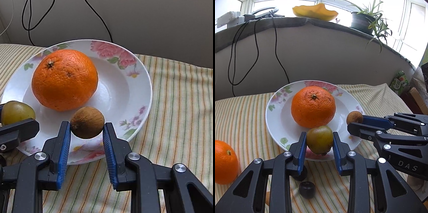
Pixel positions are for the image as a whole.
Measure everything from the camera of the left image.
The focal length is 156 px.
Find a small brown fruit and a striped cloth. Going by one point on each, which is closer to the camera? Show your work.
Small brown fruit: at (87, 122), depth ≈ 11.2 cm
Striped cloth: at (198, 105), depth ≈ 16.0 cm
Comparison: 11.2 < 16.0
Answer: small brown fruit
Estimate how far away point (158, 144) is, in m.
0.14
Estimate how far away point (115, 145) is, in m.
0.09
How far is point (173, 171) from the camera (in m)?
0.06
